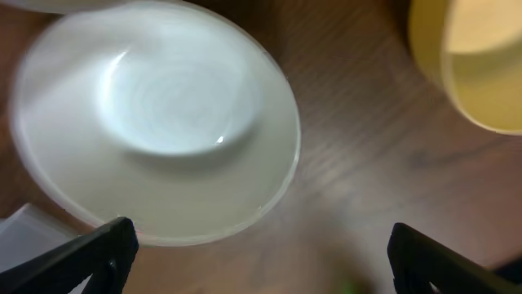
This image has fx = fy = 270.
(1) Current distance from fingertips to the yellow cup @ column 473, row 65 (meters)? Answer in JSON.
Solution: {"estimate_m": 0.169}
